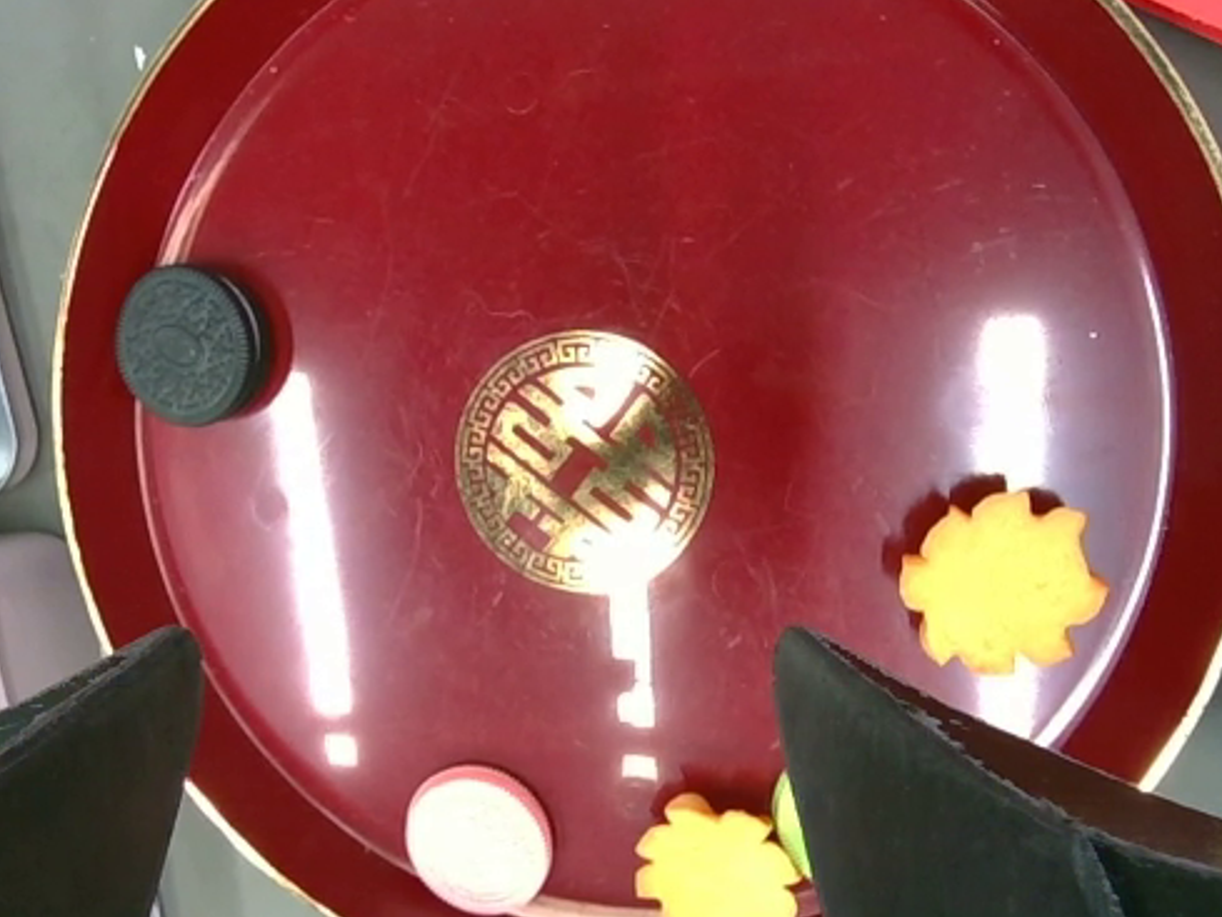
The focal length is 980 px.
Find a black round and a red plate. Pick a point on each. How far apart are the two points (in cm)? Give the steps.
Black round: pixel (191, 338), depth ≈ 27.4 cm
Red plate: pixel (718, 238), depth ≈ 24.2 cm
Difference across the image ≈ 14.2 cm
Depth difference = 27.4 − 24.2 = 3.2 cm
Distance = √(difference across the image² + depth difference²) = √(14.2² + 3.2²) = 14.6 cm
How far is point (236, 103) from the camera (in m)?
0.268
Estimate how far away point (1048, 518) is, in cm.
22.0
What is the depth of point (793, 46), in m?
0.229
